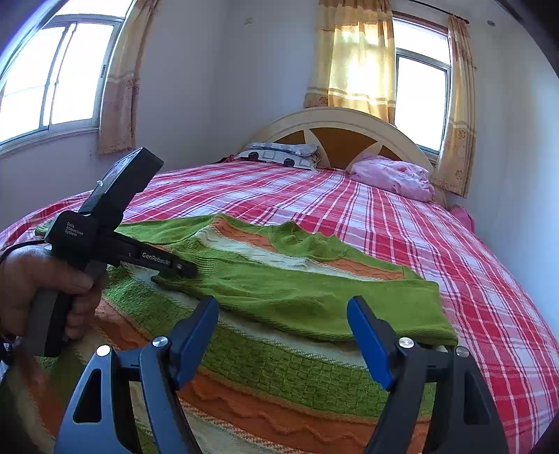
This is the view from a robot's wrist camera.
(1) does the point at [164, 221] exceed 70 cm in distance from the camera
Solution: nope
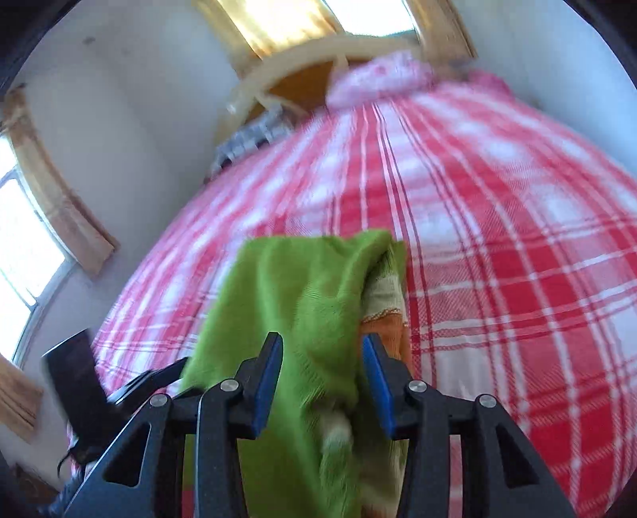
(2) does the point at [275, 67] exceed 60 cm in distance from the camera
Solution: yep
